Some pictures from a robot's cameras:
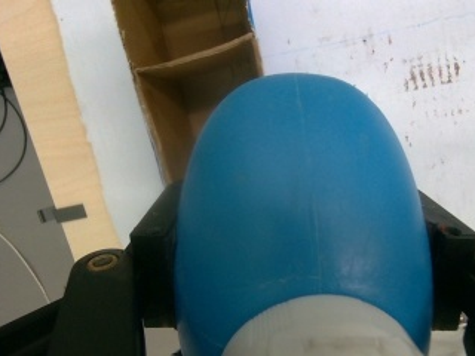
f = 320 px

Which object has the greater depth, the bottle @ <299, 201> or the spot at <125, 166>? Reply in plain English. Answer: The spot at <125, 166> is more distant.
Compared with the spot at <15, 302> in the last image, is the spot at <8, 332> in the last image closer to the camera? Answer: Yes
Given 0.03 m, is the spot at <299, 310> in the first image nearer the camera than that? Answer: No
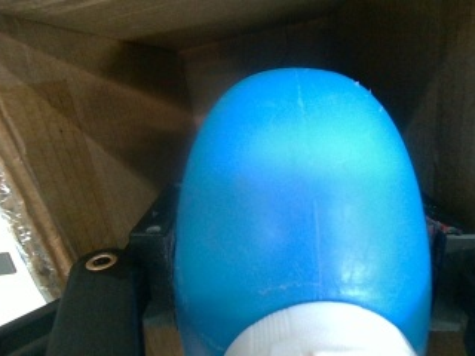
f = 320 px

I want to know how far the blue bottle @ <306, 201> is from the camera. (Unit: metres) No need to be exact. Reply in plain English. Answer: I'd estimate 0.06 m.
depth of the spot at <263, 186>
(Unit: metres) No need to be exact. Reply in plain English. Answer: About 0.07 m from the camera.
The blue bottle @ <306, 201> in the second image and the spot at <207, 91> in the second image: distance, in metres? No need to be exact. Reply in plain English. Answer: 0.16 m
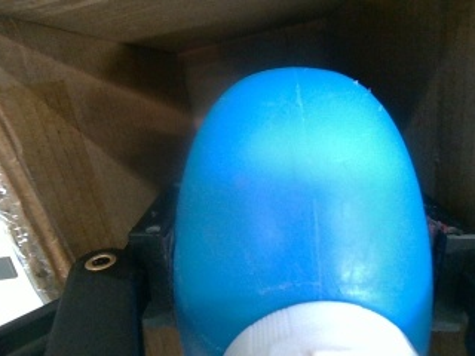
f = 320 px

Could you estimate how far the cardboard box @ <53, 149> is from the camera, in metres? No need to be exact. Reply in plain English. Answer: The depth is 0.08 m.
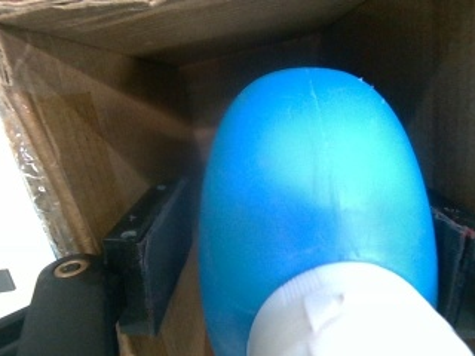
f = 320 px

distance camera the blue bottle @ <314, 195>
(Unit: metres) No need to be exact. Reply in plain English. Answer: It's about 0.07 m away.
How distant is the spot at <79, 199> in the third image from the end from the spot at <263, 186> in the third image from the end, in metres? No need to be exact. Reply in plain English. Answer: Close to 0.05 m.
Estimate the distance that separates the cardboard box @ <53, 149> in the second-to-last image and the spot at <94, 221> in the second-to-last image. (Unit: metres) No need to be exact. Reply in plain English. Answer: Around 0.02 m, point to point.
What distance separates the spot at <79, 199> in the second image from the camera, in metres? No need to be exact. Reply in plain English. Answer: Looks like 0.08 m.
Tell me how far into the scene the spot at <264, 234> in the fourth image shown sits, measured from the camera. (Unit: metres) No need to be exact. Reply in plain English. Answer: It's about 0.07 m away.
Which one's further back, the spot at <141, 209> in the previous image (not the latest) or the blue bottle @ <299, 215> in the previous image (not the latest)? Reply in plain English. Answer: I think the spot at <141, 209> in the previous image (not the latest).
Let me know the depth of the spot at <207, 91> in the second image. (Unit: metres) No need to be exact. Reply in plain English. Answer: It's about 0.21 m away.
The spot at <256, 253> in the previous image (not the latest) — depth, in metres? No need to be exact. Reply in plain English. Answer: Roughly 0.06 m.
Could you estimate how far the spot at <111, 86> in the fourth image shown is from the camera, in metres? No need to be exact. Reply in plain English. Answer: Depth: 0.09 m.
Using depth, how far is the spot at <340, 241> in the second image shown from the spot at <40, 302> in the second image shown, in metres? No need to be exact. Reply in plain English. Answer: Somewhere around 0.33 m.
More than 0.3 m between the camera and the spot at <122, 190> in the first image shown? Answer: Yes
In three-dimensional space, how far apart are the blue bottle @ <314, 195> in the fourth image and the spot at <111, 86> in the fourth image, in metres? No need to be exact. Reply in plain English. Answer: Looks like 0.06 m.
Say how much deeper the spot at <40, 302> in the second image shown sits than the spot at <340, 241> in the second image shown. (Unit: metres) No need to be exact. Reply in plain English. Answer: By about 0.24 m.
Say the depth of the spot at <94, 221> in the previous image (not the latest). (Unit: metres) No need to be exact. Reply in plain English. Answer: The depth is 0.07 m.
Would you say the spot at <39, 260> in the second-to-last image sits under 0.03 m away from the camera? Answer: No
